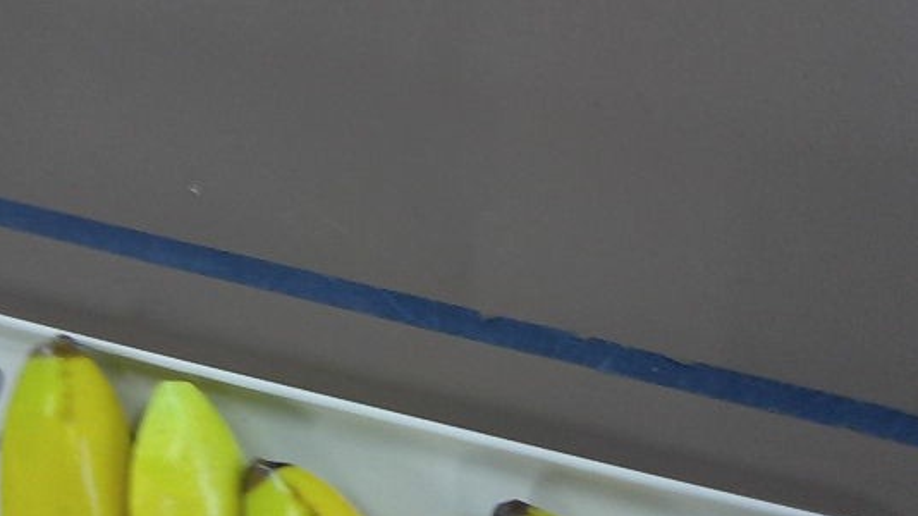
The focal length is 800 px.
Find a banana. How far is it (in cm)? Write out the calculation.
Location: (66, 427)
Endpoints: (0, 486), (125, 484)
Size in pixels = sqrt((125 - 0)^2 + (486 - 484)^2) = 125 px
Physical size ≈ 3.7 cm
Depth = focal length * physical size / size in pixels = 800 * 3.7 / 125 = 23.7 cm
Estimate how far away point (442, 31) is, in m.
0.28
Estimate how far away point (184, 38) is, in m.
0.29
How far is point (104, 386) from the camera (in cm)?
25.6
